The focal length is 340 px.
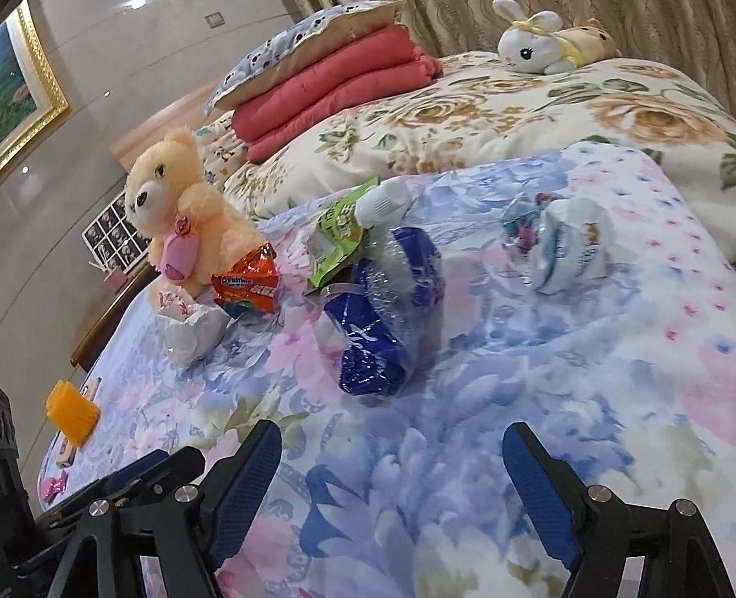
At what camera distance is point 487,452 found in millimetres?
125

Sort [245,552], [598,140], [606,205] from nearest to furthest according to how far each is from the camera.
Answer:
[245,552], [606,205], [598,140]

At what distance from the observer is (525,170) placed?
0.286m

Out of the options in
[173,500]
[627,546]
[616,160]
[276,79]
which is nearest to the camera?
[627,546]

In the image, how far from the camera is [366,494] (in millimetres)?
133

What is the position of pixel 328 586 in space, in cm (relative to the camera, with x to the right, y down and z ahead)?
(-1.9, 12.1, 10.5)

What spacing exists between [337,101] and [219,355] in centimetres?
72.5

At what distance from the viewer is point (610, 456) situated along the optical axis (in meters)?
0.097

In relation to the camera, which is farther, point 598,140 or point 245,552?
point 598,140

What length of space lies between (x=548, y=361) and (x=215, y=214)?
0.372m

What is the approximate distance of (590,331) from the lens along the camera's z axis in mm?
140

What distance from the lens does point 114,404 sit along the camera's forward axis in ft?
1.074

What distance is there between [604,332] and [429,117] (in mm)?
460

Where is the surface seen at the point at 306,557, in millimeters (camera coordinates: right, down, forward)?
(-31, 116, 120)

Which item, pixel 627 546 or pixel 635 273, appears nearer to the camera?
pixel 627 546

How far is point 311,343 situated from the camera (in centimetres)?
23.2

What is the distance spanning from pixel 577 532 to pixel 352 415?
0.428ft

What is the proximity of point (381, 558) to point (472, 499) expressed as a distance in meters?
0.045

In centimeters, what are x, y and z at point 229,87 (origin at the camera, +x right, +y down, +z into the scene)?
(-38.6, -59.0, 74.6)

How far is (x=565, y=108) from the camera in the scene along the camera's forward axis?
0.333m

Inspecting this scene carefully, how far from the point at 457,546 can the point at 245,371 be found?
0.193 meters

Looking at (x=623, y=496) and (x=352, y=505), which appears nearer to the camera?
(x=623, y=496)

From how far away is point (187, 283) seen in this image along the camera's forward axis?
0.393 m
